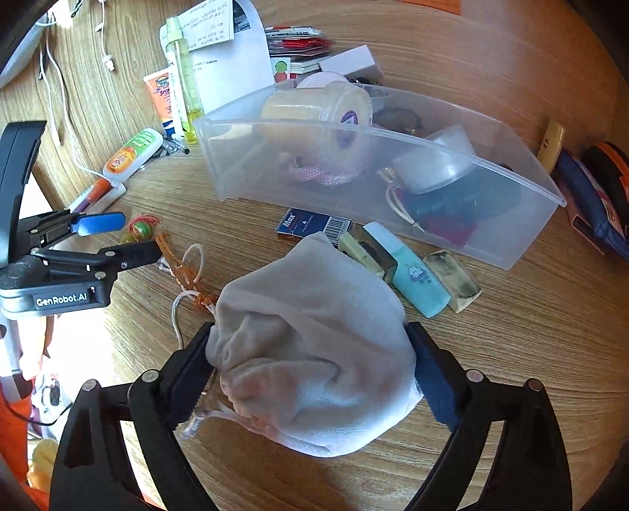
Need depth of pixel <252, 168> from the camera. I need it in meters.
I'd estimate 0.163 m.
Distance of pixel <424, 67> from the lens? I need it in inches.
The camera is 9.6 in from pixel <424, 67>.
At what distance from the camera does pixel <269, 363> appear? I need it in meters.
Around 0.080 m.
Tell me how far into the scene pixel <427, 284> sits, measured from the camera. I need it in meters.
Its depth is about 0.124 m.
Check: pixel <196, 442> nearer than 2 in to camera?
no
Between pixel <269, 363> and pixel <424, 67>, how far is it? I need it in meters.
I get 0.404 m.
